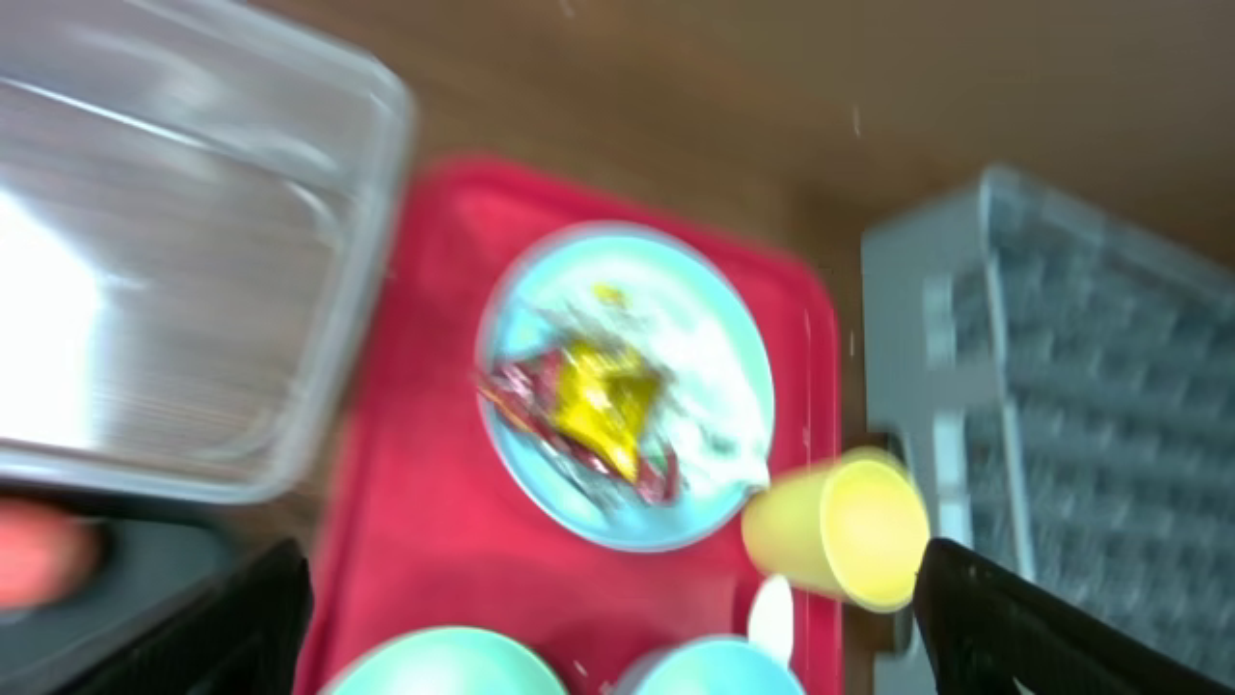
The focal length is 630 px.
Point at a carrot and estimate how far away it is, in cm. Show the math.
Position in the image: (39, 562)
Opposite edges: (51, 504), (51, 603)
Span in the image = 603 - 504 = 99 px
Real span ~ 3.6 cm
Distance from the camera = focal length * real span / span in the image = 630 * 3.6 / 99 = 22.9 cm
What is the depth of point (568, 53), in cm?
42.8
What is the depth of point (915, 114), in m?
0.520
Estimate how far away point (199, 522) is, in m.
0.272
